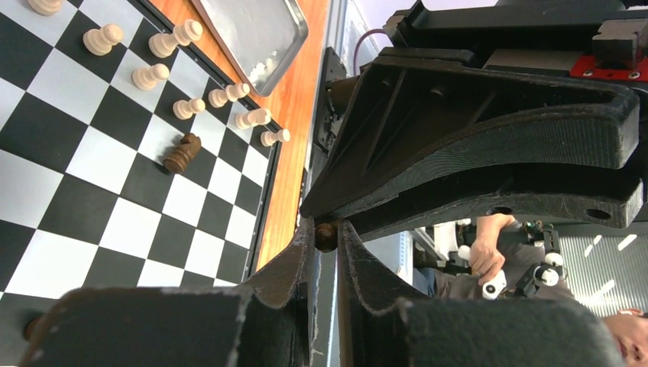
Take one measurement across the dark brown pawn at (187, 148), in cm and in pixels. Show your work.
True span ≈ 3.7 cm
Edges: (169, 171), (197, 136)
Span in the image = √((197 - 169)² + (171 - 136)²) = 45 px
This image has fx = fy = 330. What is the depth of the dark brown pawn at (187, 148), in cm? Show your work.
Depth = focal length × true span / span in the image = 330 × 3.7 / 45 = 27.1 cm
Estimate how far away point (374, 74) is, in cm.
15.0
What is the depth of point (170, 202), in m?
0.27
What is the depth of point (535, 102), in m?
0.10
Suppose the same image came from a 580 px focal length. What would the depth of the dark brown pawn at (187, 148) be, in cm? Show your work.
Depth = focal length × true span / span in the image = 580 × 3.7 / 45 = 47.7 cm
